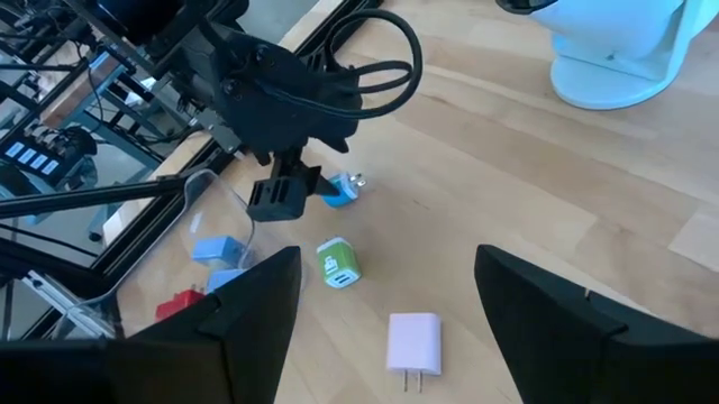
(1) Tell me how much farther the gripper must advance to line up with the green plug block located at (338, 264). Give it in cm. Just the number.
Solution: 22.0
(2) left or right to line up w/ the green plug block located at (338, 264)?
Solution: left
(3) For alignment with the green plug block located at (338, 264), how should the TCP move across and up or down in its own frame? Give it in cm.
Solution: 3.0 left, 13.1 down
